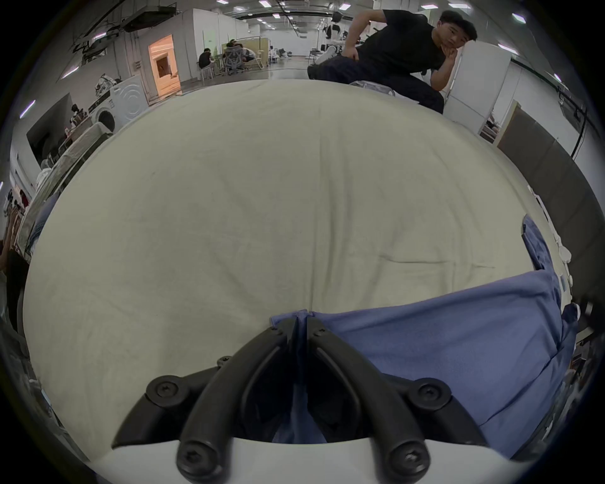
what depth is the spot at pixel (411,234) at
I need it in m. The depth is 0.130 m.
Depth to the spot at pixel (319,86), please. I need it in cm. 43.6 cm or so.
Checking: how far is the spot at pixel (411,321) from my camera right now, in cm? Approximately 10.2 cm.
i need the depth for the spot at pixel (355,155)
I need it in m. I'd estimate 0.185 m.
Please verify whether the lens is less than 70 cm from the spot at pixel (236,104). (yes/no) Yes
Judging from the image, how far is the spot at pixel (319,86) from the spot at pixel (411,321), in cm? Approximately 65.9 cm.
